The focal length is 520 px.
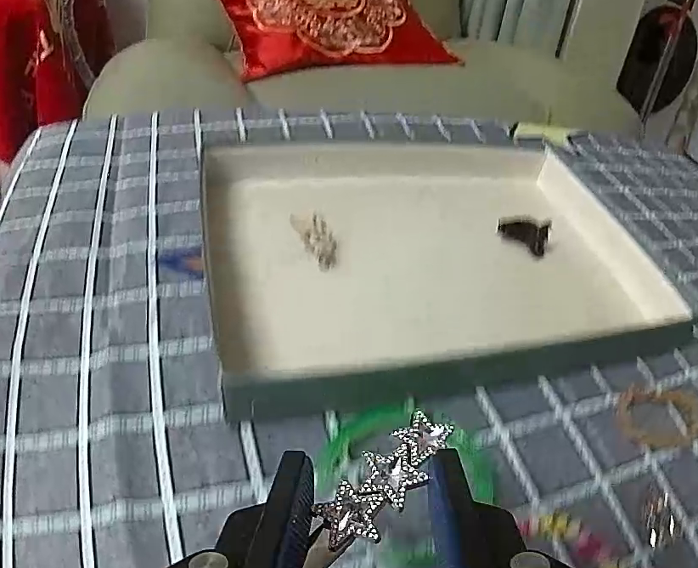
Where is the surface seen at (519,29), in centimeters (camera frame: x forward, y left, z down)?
(118.4, -42.5, -66.2)

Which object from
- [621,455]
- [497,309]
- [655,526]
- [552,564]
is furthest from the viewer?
[497,309]

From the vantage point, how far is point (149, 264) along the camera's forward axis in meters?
0.303

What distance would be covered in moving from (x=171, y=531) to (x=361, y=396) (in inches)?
4.05

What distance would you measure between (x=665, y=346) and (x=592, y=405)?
3.21 inches

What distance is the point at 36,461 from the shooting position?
0.199 m

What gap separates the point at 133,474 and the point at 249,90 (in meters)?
0.726

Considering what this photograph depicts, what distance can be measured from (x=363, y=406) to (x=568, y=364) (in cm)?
11.8

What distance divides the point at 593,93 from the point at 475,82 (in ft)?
0.832

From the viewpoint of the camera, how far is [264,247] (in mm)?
322

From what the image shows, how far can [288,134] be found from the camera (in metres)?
0.457

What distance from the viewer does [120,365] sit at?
0.246 m

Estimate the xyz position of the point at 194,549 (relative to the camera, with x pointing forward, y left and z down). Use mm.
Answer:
(182, 63, 104)

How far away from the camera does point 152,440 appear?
0.218m

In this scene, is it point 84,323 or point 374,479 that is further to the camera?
point 84,323

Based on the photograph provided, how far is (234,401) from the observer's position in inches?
8.43

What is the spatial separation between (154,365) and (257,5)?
0.867m

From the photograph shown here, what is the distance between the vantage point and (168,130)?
1.442 feet

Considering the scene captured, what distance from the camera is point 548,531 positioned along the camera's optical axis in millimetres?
202

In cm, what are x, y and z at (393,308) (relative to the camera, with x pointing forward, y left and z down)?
(29.4, -2.5, 1.4)

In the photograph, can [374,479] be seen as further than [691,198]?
No

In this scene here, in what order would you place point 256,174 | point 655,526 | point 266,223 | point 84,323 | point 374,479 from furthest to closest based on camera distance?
point 256,174, point 266,223, point 84,323, point 655,526, point 374,479

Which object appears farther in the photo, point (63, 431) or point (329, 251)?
point (329, 251)
